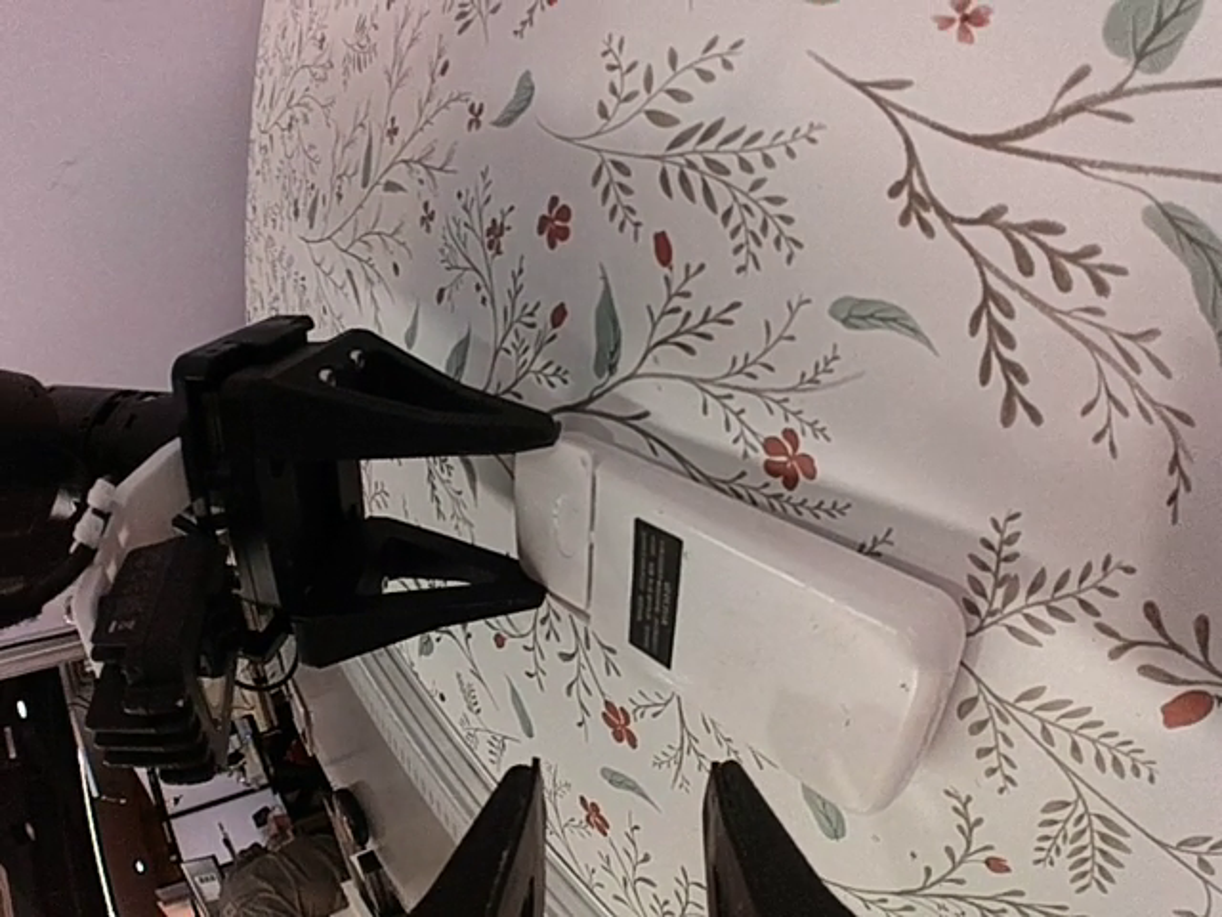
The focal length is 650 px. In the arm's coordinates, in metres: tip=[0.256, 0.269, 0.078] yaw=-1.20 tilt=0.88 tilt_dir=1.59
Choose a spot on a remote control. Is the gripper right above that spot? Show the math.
Remote control: at (783, 621)
Spot straight below the gripper: (803, 680)
Offset right in the picture ≈ -0.005 m
Offset up in the picture ≈ 0.012 m
Picture right, in the arm's axes = (cos(yaw), sin(yaw)) = (cos(-1.20), sin(-1.20)) = (0.362, -0.932)
Picture up, in the arm's axes = (-sin(yaw), cos(yaw)) = (0.932, 0.362)
Move = offset right × picture right + offset up × picture up = -0.005 × (0.362, -0.932) + 0.012 × (0.932, 0.362) = (0.009, 0.009) m
Target = tip + move = (0.256, 0.269) + (0.009, 0.009) = (0.265, 0.278) m
Length of the move = √(0.009² + 0.009²) = 0.013 m
Lined up (within 0.02 m)? 0.013 < 0.02, so yes
